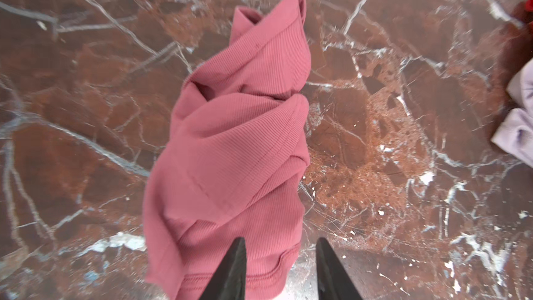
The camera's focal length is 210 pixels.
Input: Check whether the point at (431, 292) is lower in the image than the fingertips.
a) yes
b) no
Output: a
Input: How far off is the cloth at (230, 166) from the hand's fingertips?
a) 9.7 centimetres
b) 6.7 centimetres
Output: b
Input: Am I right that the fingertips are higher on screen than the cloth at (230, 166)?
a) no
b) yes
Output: a
